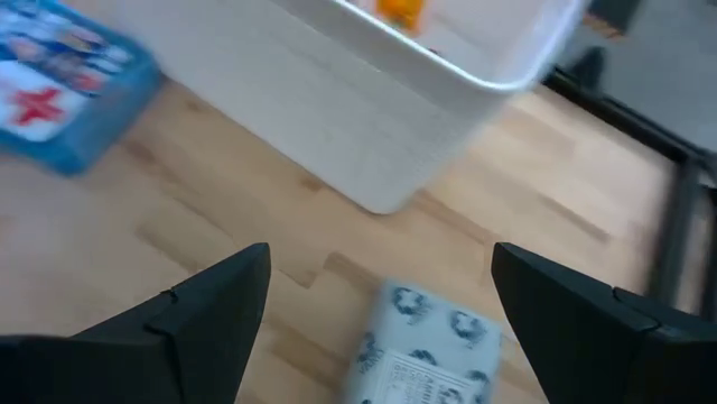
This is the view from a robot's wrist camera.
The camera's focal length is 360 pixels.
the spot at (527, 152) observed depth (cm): 41.2
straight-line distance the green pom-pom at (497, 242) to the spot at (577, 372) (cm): Not in the image
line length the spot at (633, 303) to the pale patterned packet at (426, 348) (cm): 21.8
